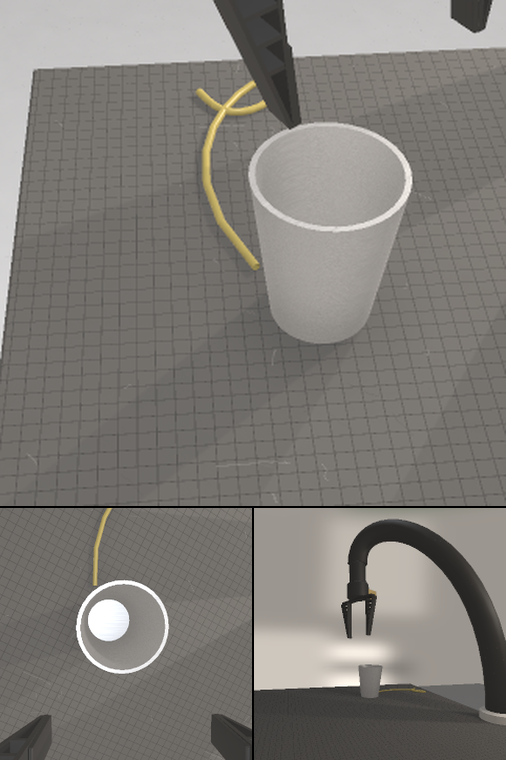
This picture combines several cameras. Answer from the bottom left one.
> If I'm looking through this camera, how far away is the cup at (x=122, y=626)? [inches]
12.2 inches
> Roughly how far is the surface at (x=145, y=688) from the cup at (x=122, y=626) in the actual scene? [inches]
3.2 inches
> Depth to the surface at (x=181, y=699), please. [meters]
0.339 meters
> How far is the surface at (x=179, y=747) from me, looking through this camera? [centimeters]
34.6 centimeters
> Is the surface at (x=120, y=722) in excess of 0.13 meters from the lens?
yep
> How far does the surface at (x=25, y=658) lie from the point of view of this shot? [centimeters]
29.6 centimeters
